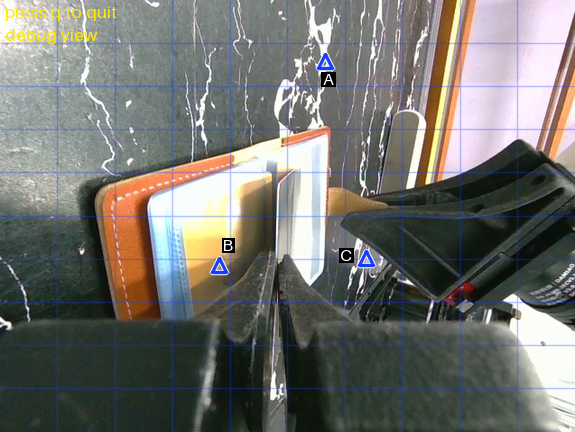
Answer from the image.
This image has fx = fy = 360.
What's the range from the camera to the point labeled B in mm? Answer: about 137 mm
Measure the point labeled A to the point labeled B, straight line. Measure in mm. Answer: about 137 mm
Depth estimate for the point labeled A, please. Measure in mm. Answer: about 205 mm
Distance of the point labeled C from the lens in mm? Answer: about 379 mm
